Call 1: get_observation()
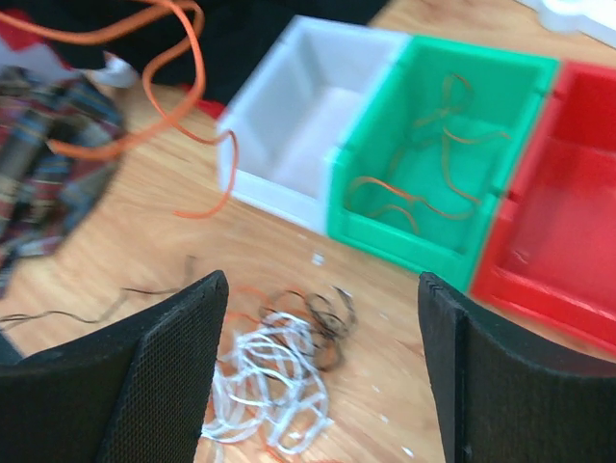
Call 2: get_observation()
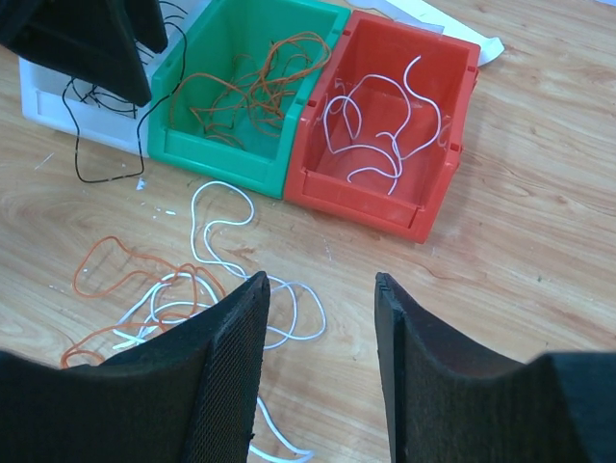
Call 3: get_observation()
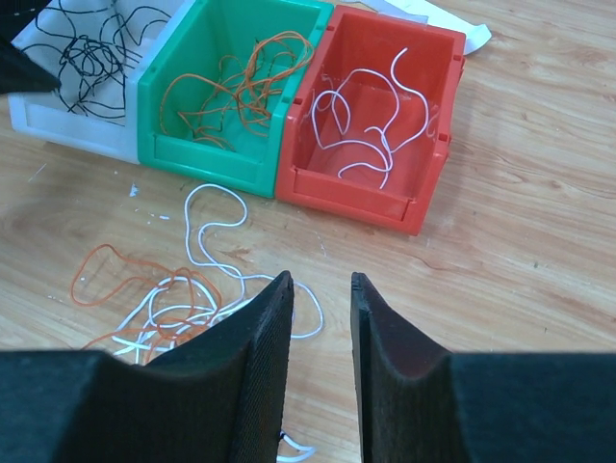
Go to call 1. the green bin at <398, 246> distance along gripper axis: 4.3 in
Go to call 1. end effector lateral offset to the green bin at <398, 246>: Right: 2.0 in
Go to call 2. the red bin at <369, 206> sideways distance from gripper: Right: 1.1 in
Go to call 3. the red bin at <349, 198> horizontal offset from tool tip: Right: 0.5 in
